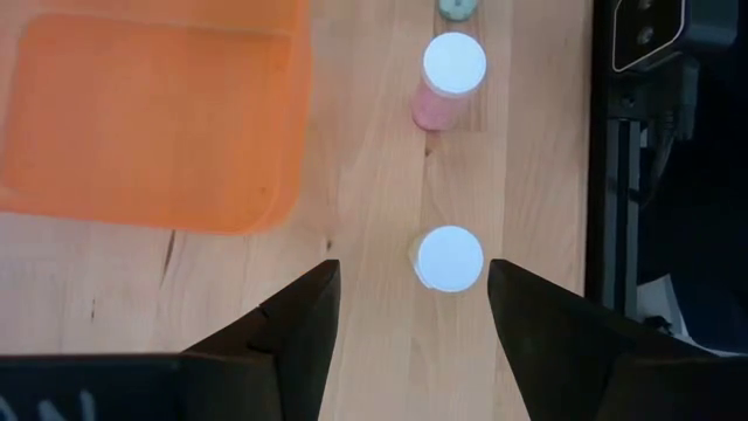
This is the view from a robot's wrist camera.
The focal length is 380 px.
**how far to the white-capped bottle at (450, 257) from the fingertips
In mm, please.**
Around 45 mm, I'd say.

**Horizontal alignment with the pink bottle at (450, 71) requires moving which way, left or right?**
It's right for the pink bottle at (450, 71).

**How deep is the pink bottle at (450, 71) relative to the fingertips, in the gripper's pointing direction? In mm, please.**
The pink bottle at (450, 71): 72 mm.

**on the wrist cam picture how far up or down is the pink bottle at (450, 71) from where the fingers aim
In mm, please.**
Approximately 58 mm up.

